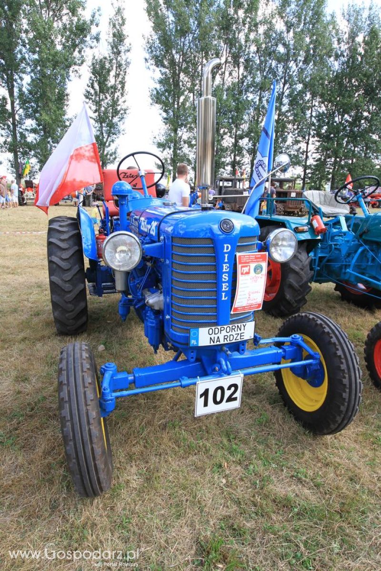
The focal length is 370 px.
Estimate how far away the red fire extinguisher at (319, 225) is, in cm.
377.0
